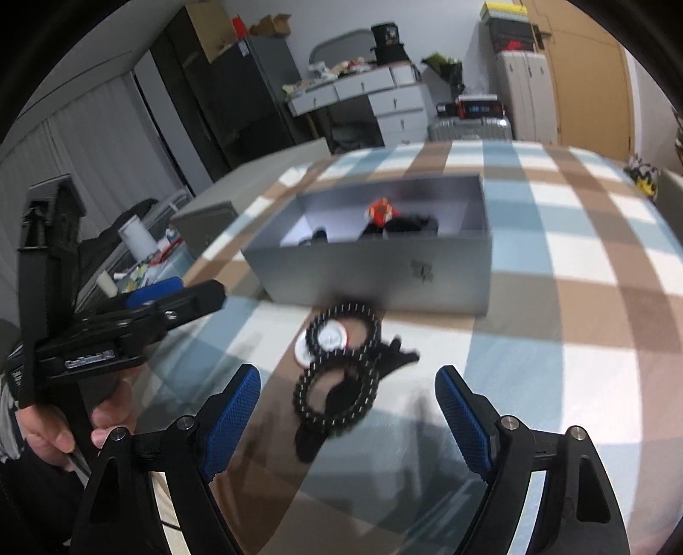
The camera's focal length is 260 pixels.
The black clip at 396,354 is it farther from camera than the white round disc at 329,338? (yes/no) no
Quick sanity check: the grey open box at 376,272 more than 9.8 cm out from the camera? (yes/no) yes
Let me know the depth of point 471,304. 15.4 cm
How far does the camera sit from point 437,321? 17.0 cm
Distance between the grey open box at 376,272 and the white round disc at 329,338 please 5.8 cm
